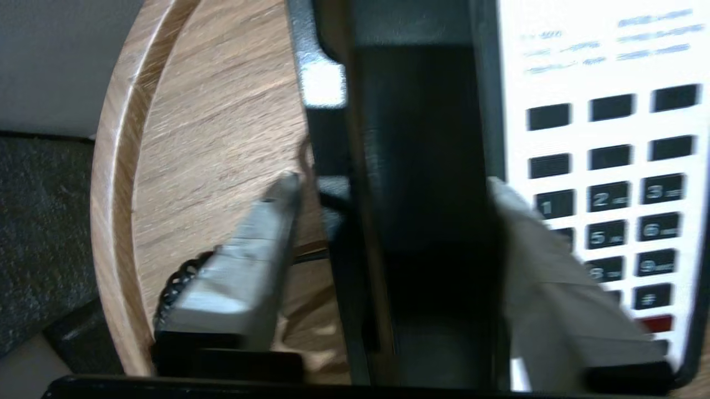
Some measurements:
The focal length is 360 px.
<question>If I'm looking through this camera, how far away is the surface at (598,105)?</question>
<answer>133 mm.</answer>
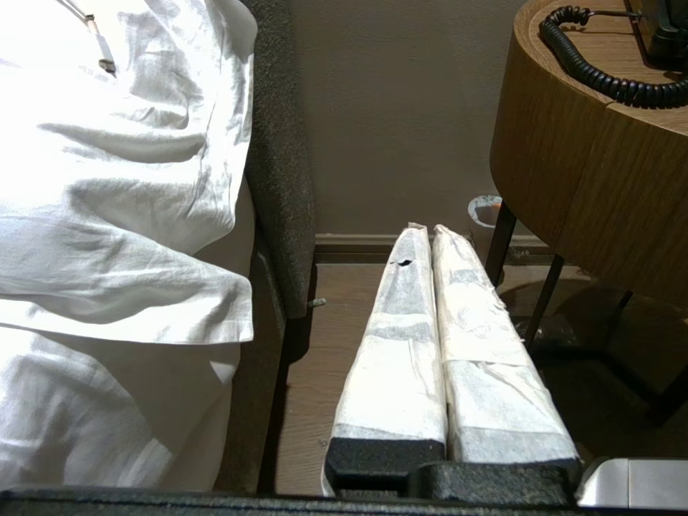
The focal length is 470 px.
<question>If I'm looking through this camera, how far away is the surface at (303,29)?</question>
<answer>715 mm.</answer>
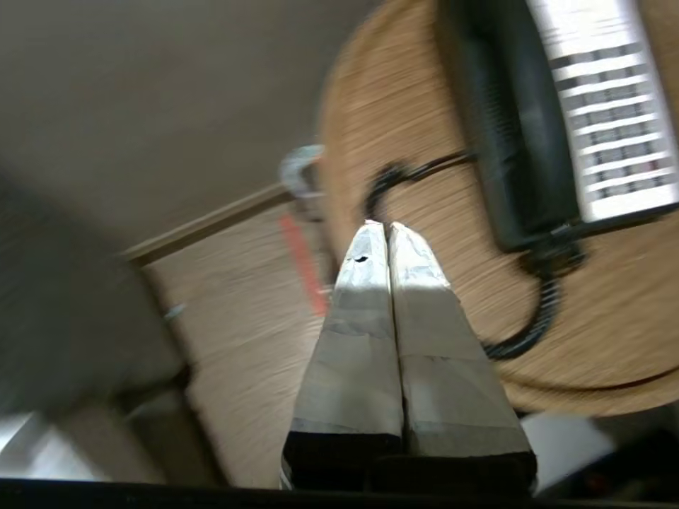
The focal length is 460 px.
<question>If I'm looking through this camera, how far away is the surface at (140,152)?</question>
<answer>604 mm.</answer>
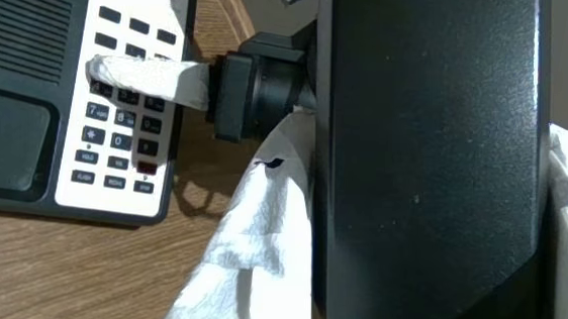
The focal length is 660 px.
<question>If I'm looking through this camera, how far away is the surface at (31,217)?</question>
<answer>447 mm.</answer>
